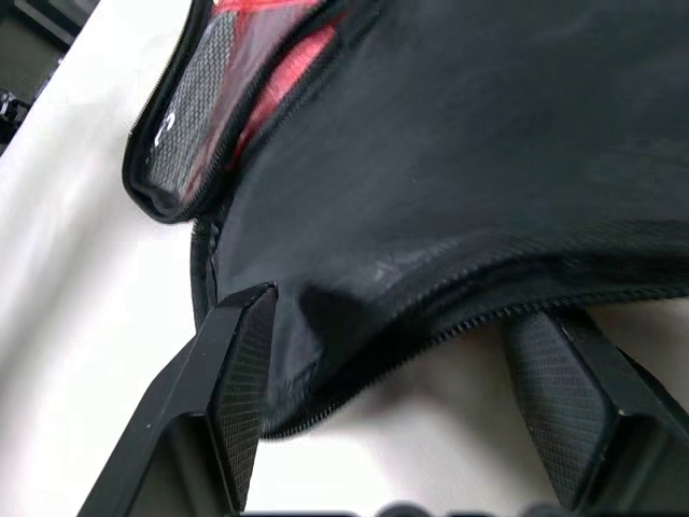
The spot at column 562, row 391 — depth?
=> Its depth is about 7.0 cm.
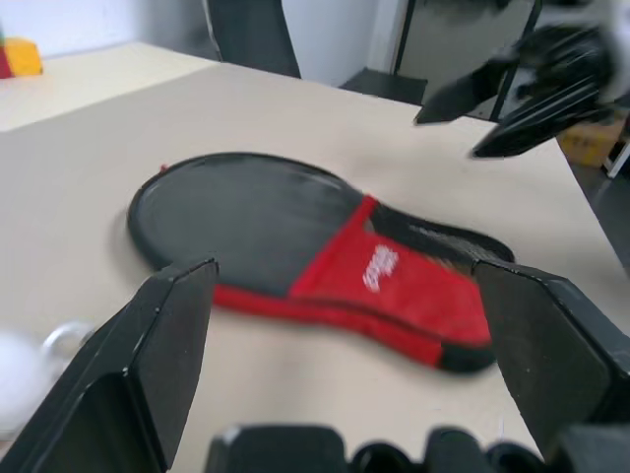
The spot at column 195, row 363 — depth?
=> Its depth is about 8.4 cm.
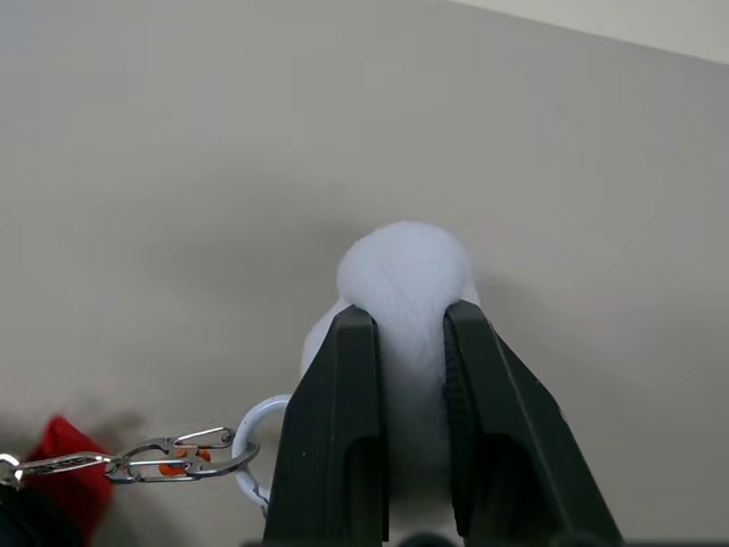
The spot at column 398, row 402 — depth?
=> Its depth is about 7.4 cm.
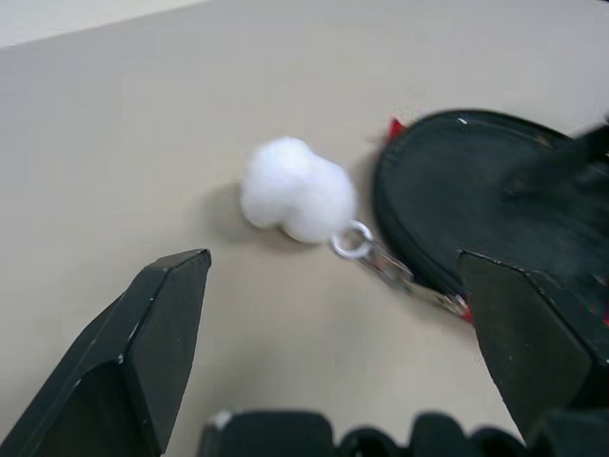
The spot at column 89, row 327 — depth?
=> Its depth is about 6.5 cm.
